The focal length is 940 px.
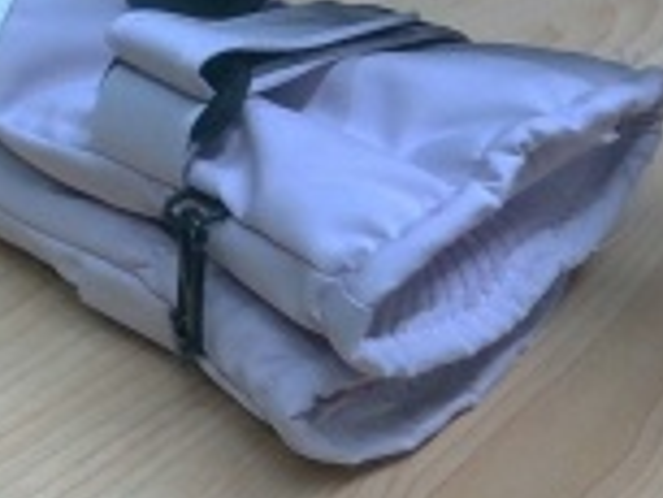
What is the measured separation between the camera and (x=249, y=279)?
0.568 ft

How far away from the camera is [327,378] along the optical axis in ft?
0.553

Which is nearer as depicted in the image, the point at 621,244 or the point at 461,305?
the point at 461,305

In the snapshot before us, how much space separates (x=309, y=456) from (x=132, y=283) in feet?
0.185

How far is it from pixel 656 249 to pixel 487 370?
0.276 feet

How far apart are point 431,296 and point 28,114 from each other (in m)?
0.100

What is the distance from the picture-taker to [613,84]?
19.4 cm

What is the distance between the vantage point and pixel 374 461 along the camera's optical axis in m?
0.183

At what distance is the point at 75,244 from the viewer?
20.7 centimetres

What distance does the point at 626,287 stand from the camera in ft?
0.800

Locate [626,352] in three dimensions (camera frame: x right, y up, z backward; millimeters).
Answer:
(68, -24, -220)

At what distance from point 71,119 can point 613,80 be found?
0.115 metres

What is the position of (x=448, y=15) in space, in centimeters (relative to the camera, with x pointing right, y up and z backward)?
(5.0, 10.0, -41.6)

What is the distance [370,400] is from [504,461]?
0.101ft

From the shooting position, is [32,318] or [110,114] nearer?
[110,114]

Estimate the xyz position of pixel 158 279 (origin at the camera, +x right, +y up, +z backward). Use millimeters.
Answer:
(-37, -7, -196)

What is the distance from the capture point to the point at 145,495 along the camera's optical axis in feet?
0.558

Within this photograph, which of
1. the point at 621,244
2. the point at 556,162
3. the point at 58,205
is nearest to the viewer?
the point at 556,162

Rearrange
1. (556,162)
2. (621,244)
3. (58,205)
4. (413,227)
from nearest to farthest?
(413,227), (556,162), (58,205), (621,244)

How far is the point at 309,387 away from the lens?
16.8 cm

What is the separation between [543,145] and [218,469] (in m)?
0.086

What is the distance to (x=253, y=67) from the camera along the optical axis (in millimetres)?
183

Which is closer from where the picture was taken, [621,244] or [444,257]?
[444,257]
